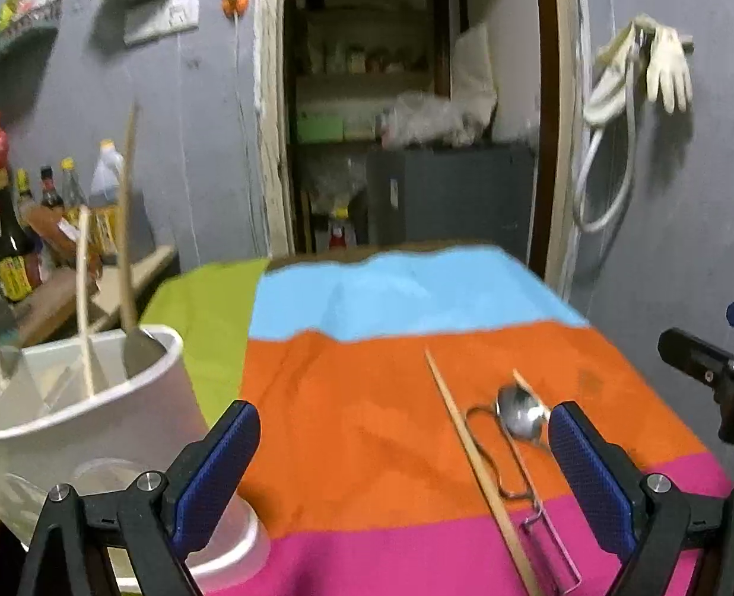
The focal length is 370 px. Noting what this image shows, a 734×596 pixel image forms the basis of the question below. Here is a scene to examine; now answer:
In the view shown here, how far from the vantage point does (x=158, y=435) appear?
0.111 meters

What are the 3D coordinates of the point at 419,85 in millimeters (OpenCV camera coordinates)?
(270, -1187, 1772)

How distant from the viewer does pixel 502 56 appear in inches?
46.88

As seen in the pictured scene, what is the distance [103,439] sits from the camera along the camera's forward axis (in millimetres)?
96

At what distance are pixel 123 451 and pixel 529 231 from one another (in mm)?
1378

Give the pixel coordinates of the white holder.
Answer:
(73, 412)

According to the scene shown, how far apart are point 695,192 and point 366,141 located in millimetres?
1615

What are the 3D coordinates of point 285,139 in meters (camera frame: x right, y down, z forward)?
(-0.179, -0.334, 0.710)

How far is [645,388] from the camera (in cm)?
24.5

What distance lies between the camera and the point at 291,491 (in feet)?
0.655

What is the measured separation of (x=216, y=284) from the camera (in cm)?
45.6

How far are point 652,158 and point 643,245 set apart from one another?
21.6 cm

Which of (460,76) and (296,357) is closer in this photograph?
(296,357)

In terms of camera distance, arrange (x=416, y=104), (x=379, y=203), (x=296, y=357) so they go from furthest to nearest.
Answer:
1. (x=379, y=203)
2. (x=416, y=104)
3. (x=296, y=357)

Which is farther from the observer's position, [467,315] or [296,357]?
[467,315]

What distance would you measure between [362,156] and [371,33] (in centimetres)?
72.9

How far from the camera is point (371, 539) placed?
16.7 cm

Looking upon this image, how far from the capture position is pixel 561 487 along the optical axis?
0.180 metres
